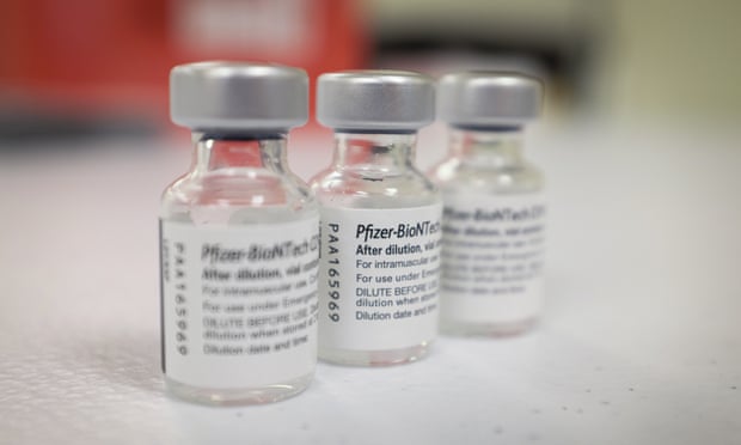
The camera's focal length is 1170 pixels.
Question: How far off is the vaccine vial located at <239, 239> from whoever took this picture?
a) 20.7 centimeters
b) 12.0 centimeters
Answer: b)

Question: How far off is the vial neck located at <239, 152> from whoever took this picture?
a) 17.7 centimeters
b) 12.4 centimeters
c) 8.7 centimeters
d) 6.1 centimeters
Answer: b)

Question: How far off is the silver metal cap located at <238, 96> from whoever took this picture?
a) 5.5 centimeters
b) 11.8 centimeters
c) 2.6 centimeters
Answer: b)

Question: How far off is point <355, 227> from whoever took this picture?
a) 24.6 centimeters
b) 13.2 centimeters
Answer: b)

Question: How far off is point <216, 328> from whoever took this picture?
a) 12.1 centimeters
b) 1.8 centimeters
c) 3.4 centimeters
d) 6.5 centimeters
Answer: a)

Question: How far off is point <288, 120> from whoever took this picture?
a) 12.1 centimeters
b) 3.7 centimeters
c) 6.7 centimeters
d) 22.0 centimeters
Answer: a)

